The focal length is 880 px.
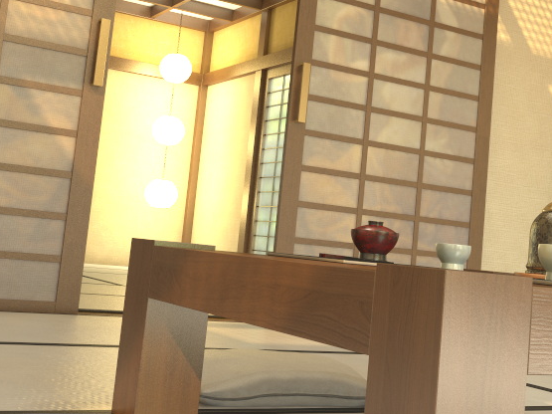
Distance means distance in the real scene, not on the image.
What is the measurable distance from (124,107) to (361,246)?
8737mm

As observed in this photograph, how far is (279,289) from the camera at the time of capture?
1.27m

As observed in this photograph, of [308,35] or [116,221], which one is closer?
[308,35]

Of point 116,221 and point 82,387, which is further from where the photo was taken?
point 116,221

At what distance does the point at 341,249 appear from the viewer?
452cm

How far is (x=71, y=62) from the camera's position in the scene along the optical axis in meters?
3.85

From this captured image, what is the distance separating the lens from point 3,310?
12.1ft

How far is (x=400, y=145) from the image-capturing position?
15.4 ft

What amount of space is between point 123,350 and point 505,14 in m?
4.07

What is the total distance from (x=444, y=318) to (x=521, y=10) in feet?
15.4

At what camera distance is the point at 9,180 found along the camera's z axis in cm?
373

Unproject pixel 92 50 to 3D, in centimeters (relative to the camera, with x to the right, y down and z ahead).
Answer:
(-81, -69, 388)

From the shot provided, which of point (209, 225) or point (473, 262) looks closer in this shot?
point (473, 262)

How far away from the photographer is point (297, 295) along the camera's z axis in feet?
4.01

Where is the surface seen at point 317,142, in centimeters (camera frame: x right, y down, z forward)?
(21, -33, 445)

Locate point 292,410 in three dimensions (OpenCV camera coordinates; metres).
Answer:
(0.04, 0.45, 2.02)

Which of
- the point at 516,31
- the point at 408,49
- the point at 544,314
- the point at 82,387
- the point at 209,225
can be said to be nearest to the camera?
the point at 544,314

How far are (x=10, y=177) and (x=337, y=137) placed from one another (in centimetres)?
164

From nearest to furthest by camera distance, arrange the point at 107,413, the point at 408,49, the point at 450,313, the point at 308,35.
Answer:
the point at 450,313 → the point at 107,413 → the point at 308,35 → the point at 408,49

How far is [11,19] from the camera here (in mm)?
3723

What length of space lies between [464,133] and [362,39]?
33.2 inches

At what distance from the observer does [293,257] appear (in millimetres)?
1779

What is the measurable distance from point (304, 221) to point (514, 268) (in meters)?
1.54
